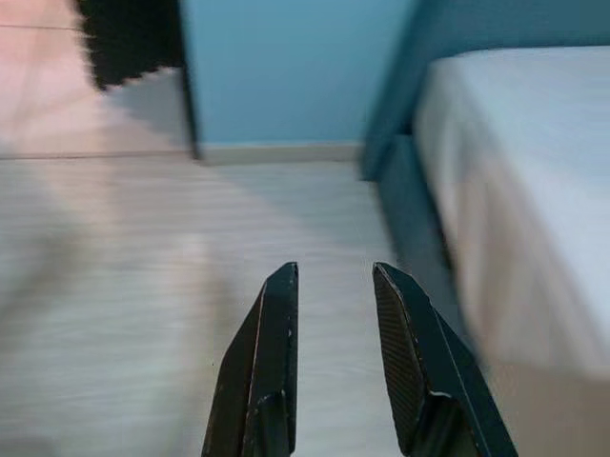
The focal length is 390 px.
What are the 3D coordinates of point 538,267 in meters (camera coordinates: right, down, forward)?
(0.287, 0.054, 0.476)

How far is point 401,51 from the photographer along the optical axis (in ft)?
2.544

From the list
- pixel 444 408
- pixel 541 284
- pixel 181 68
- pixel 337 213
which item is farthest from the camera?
pixel 337 213

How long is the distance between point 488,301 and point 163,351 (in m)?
0.625

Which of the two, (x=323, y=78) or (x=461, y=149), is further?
(x=323, y=78)

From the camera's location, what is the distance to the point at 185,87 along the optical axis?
0.806m

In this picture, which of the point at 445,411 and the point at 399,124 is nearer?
the point at 445,411

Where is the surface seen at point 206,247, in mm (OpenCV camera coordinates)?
(-222, 54, 883)

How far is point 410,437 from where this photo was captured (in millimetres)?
73

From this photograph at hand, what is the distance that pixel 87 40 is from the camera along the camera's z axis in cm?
86.5

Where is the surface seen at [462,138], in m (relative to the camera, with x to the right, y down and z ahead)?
(0.249, -0.133, 0.611)

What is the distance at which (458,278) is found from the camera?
62.4cm

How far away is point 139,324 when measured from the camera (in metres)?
0.814

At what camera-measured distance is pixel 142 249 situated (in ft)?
2.844

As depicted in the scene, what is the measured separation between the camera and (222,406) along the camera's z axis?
6.7cm

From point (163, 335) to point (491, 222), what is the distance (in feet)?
2.162

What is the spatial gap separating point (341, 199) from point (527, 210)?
0.532m

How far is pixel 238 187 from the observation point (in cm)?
97.2

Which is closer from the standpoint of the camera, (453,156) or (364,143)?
(453,156)

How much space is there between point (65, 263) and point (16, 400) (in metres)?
0.282

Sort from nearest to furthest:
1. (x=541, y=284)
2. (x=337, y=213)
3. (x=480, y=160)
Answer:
(x=541, y=284), (x=480, y=160), (x=337, y=213)

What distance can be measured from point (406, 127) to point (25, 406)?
97.1 cm

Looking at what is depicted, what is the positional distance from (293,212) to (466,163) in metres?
0.454
